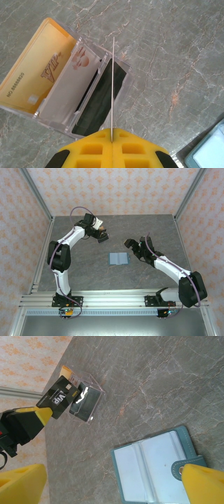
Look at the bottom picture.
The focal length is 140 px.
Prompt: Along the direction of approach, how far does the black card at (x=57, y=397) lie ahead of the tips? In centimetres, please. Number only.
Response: 21.9

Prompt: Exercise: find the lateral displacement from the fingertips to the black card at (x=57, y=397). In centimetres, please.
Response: 12.1 left

